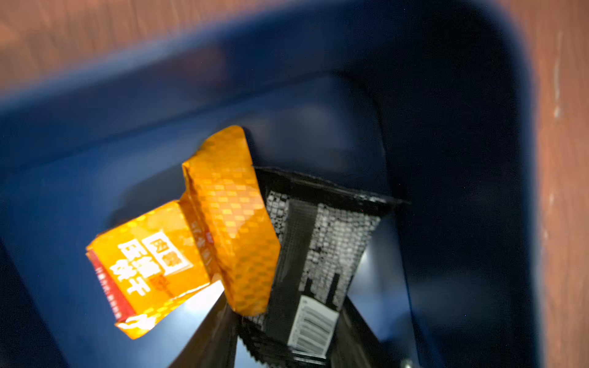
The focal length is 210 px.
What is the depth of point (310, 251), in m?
0.07
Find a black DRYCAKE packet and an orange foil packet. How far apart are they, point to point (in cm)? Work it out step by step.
Black DRYCAKE packet: at (324, 216), depth ≈ 7.0 cm
Orange foil packet: at (152, 261), depth ≈ 8.2 cm
Gap in the image plane ≈ 6.8 cm
Depth gap = 8.2 − 7.0 = 1.2 cm
Distance = √(gap in the image plane² + depth gap²) = √(6.8² + 1.2²) = 6.9 cm
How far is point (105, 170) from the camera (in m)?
0.09
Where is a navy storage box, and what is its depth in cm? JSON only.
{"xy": [367, 125], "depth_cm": 8.8}
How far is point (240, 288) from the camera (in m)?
0.07
